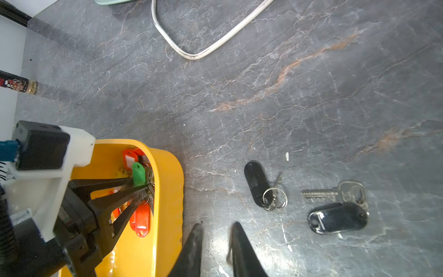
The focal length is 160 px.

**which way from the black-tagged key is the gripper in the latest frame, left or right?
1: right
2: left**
2

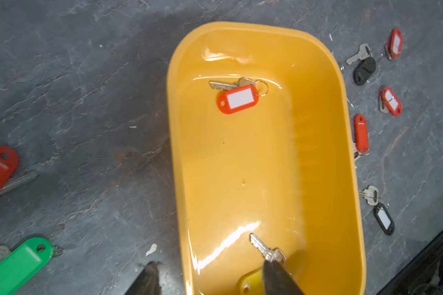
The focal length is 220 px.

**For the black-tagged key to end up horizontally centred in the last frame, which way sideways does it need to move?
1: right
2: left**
2

